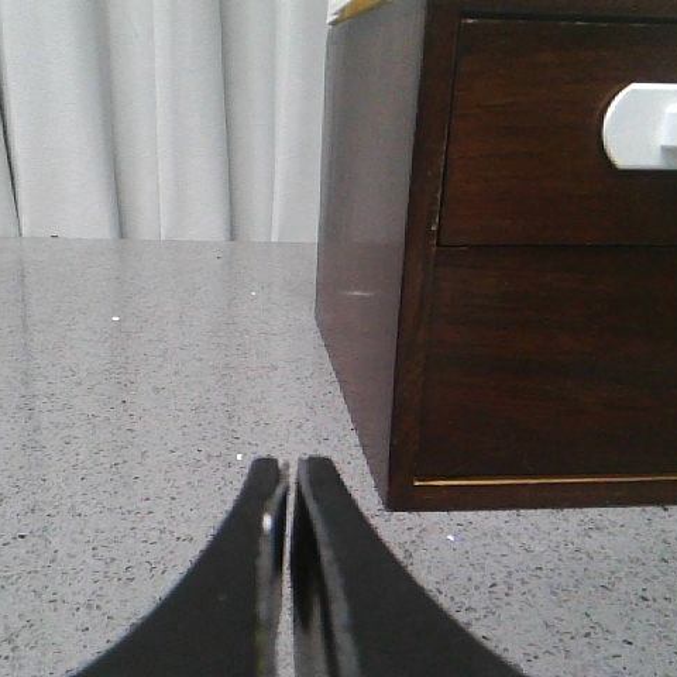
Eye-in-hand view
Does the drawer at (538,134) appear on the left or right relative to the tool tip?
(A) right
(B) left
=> A
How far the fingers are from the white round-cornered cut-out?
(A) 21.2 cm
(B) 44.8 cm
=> A
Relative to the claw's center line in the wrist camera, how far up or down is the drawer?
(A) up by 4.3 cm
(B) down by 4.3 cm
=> A
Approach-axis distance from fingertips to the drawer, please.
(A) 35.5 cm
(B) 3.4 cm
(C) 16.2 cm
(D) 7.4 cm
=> C
